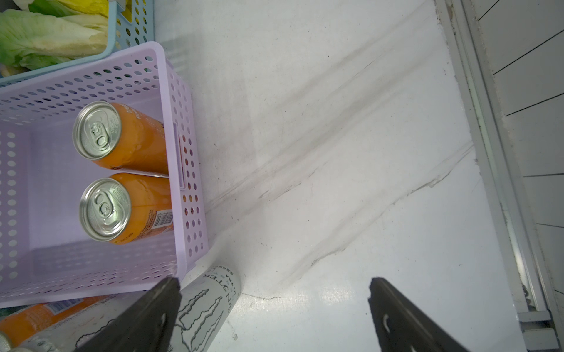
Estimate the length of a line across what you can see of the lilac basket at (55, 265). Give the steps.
True size ≈ 25.3 cm
Edges: (79, 65), (106, 294)
Size in pixels = √((106 − 79)² + (294 − 65)²) = 231 px
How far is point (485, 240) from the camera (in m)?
0.237
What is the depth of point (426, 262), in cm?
24.3
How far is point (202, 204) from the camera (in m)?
0.284
